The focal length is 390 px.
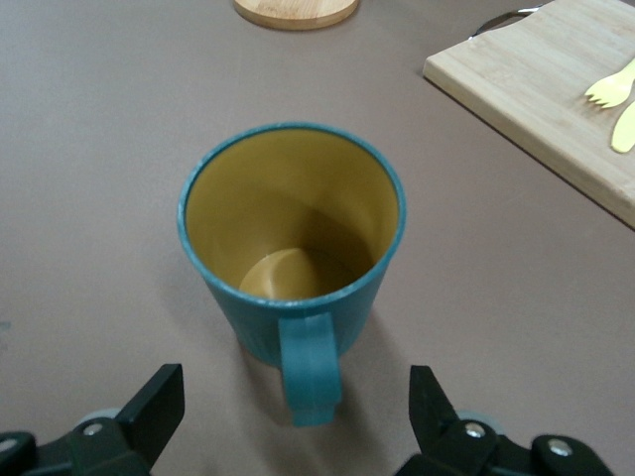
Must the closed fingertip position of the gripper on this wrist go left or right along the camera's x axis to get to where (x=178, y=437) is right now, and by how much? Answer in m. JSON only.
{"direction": "left", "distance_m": 0.058}

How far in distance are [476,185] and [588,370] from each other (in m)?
0.133

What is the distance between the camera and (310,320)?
12.4 centimetres

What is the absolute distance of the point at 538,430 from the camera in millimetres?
187

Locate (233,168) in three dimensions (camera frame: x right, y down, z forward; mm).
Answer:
(-37, -32, 164)

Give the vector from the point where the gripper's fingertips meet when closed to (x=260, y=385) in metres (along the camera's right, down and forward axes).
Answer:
(-0.021, 0.011, 0.032)

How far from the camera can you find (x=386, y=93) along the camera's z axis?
1.078 feet

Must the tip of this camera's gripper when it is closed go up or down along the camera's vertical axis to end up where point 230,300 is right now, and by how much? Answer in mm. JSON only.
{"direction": "up", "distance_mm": 42}

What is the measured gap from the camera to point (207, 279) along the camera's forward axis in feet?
0.409

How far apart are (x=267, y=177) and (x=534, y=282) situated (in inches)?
6.79

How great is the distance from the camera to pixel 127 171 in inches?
10.79

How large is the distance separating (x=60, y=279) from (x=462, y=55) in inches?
13.86

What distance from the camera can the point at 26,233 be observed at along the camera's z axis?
24.3cm

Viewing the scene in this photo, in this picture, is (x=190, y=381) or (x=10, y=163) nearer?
(x=190, y=381)

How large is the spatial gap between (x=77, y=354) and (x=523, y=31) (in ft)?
1.439

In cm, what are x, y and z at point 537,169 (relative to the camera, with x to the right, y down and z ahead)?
(16.1, -5.5, 28.4)

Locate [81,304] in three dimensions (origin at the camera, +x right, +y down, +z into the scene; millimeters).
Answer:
(-136, 36, 218)

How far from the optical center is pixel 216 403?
19.1 centimetres

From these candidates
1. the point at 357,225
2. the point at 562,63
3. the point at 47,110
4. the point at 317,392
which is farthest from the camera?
the point at 562,63

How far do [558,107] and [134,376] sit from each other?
13.68 inches

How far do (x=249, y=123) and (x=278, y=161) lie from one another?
0.148 metres

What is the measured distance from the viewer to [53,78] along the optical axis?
331 millimetres

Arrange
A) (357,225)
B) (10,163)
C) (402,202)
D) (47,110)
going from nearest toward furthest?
(402,202) → (357,225) → (10,163) → (47,110)

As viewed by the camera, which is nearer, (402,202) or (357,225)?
(402,202)

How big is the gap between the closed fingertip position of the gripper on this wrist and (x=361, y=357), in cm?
5.2

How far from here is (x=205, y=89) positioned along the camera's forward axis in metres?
0.327

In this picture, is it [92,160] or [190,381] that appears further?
[92,160]
